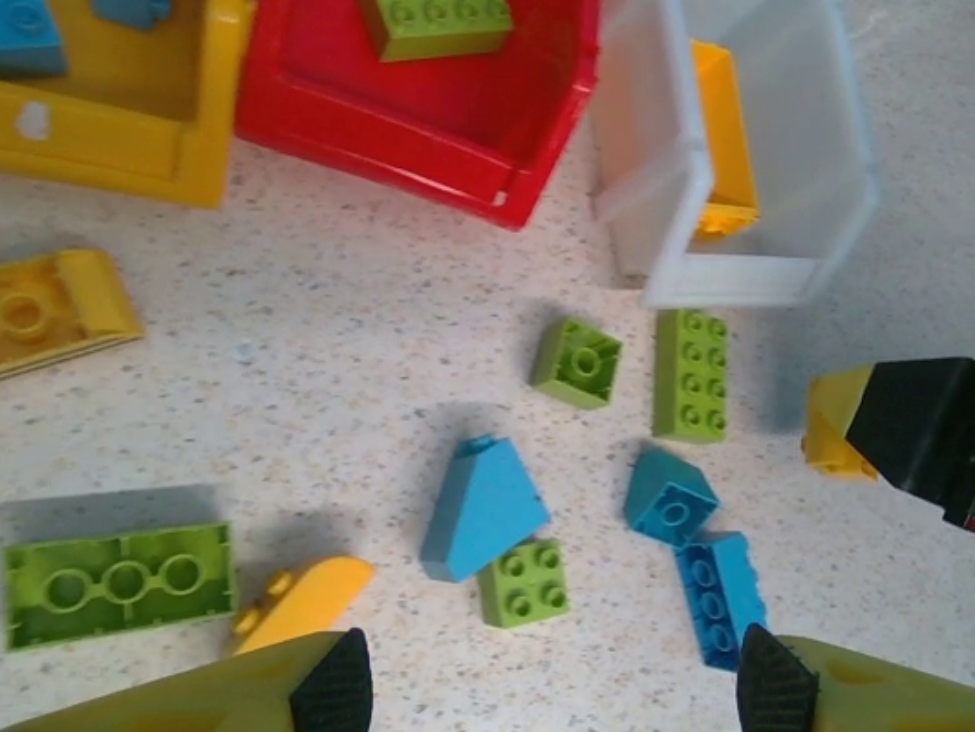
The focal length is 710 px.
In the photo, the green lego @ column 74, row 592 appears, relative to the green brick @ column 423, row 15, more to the left.
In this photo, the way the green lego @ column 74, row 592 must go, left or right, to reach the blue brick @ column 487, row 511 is right.
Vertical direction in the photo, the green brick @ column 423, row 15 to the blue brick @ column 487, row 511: down.
